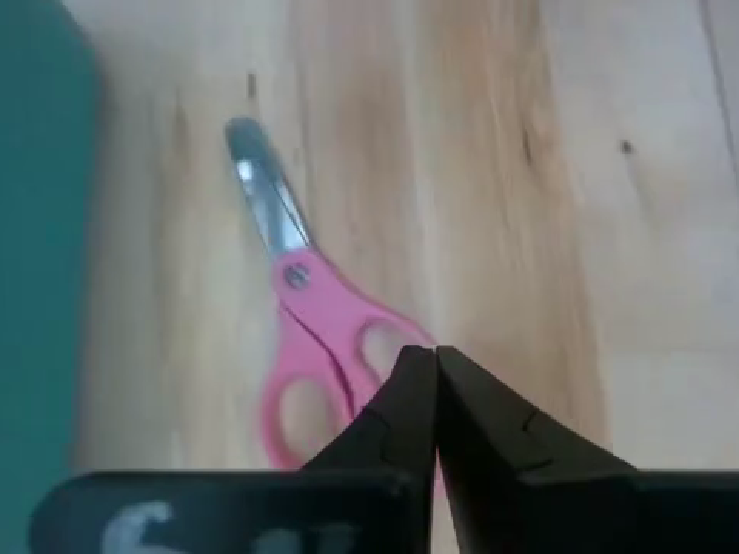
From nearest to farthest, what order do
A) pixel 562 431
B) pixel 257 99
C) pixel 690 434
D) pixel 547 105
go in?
pixel 562 431, pixel 690 434, pixel 547 105, pixel 257 99

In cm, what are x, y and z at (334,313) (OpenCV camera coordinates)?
(-1.0, 1.1, 14.8)

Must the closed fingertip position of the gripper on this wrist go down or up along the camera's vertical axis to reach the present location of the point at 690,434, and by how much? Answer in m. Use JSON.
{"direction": "down", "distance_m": 0.021}

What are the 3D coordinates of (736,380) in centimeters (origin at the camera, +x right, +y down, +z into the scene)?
(9.5, 2.7, 12.3)

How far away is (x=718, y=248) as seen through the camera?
12.8 centimetres

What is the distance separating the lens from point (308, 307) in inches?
5.92

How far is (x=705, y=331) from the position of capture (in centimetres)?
12.6

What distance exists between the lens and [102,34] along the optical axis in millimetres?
184

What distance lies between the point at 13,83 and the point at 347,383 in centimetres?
12.0

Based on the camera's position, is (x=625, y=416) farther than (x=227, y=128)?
No

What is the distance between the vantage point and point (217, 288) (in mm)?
160

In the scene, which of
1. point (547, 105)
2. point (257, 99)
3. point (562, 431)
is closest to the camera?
point (562, 431)

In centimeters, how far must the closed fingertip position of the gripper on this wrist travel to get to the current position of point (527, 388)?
4.0

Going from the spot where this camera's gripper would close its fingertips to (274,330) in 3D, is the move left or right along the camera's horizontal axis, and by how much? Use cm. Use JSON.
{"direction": "left", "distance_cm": 4.4}

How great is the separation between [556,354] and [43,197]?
15.2 centimetres

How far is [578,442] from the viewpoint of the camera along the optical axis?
0.063 m

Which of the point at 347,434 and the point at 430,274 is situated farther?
the point at 430,274

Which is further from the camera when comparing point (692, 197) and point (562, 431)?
point (692, 197)

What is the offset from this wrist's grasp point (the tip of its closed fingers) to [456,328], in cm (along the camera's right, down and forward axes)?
(0.9, -0.5, 3.3)

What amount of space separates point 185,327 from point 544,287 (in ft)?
0.363

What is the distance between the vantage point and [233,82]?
16.9 centimetres

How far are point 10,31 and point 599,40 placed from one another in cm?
16.1

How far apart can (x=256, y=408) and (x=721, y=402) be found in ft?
0.421

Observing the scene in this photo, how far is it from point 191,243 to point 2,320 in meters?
0.054

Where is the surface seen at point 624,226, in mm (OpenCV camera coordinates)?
(71, -14, 135)

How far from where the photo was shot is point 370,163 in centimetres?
15.4

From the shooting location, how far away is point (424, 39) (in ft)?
0.512
